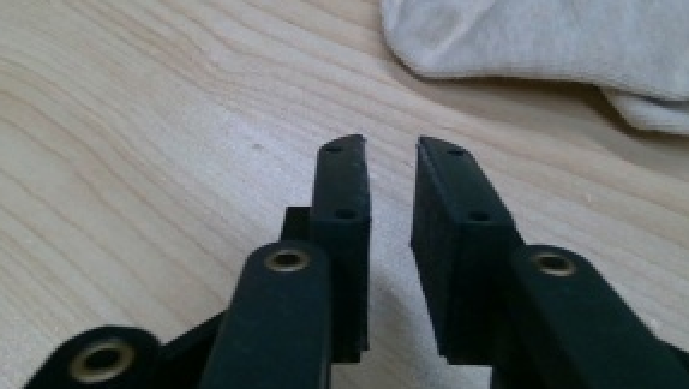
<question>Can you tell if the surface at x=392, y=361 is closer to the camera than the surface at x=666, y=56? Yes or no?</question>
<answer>Yes</answer>
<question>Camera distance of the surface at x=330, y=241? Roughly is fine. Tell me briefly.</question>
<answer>0.07 metres, roughly.</answer>
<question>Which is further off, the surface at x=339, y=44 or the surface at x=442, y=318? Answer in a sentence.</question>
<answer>The surface at x=339, y=44 is more distant.</answer>
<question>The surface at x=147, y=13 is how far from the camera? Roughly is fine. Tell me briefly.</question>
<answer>Around 0.16 metres.</answer>
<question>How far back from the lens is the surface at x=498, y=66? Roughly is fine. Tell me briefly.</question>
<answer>Maybe 0.14 metres.</answer>
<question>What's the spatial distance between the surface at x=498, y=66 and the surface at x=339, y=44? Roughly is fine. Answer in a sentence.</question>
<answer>They're about 0.05 metres apart.</answer>
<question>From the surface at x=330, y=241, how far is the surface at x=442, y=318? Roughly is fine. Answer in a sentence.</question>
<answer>That's roughly 0.02 metres.</answer>
